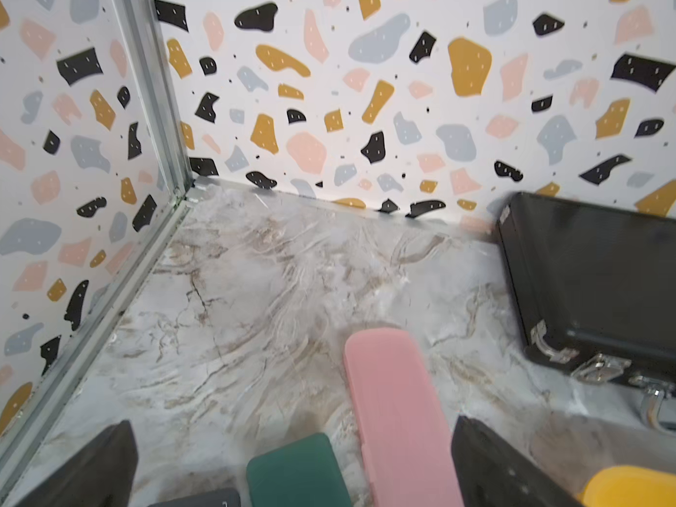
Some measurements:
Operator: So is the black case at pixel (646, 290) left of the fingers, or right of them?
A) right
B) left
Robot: A
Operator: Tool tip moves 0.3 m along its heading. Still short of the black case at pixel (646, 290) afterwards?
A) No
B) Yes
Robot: A
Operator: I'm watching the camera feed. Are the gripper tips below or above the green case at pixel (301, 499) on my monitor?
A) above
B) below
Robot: A
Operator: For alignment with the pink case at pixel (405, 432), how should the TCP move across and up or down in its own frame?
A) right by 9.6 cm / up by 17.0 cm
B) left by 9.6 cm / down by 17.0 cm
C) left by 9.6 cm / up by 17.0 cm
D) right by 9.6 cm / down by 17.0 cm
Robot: D
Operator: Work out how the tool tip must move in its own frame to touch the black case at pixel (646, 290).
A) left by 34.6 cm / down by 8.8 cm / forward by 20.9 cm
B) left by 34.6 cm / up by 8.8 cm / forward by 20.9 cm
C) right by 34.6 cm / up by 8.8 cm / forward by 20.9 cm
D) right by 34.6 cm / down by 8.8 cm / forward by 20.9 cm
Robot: D
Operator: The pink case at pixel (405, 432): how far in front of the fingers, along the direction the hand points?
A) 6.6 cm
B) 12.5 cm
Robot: B
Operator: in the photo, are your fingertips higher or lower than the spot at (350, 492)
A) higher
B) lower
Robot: A
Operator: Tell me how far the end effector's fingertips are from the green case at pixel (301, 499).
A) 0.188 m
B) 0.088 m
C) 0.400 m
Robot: A
